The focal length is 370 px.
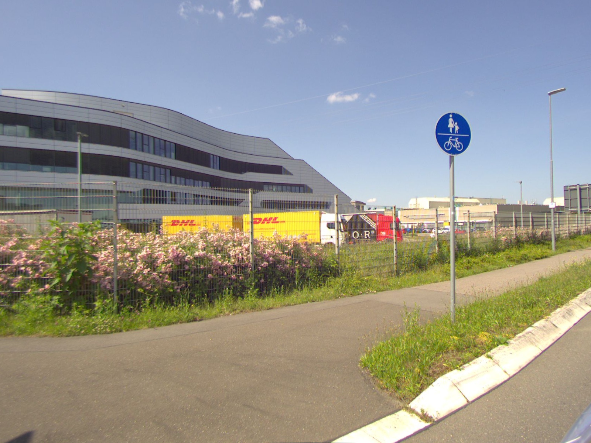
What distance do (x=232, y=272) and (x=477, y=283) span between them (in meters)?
6.02

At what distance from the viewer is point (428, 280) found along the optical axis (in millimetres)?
9761

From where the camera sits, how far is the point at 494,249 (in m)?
15.2

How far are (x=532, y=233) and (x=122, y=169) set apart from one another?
168 ft

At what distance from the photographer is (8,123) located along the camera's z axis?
1811 inches

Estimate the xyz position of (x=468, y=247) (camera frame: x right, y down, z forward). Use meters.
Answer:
(6.77, 0.96, 14.02)

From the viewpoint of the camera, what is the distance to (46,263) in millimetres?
5867

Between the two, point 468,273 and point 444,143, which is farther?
point 468,273

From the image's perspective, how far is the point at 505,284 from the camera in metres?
8.72

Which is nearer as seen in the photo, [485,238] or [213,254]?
[213,254]

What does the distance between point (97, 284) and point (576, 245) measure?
23.4 metres

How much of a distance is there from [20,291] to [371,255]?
875cm

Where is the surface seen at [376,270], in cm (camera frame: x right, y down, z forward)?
(227, 132, 1015)

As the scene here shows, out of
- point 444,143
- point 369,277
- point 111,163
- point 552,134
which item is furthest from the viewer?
point 111,163

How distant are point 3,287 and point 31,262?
2.21 feet

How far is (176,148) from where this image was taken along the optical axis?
6369 centimetres

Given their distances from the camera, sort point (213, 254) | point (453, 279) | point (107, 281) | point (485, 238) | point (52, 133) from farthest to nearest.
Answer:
point (52, 133) → point (485, 238) → point (453, 279) → point (213, 254) → point (107, 281)

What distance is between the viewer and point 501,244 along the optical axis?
15.6 m

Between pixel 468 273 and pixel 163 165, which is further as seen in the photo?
pixel 163 165

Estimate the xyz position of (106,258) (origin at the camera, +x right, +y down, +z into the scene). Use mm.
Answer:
(-3187, 598, 6368)

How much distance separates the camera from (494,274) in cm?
1063

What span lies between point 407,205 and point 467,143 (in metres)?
6.27

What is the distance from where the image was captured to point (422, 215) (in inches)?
458
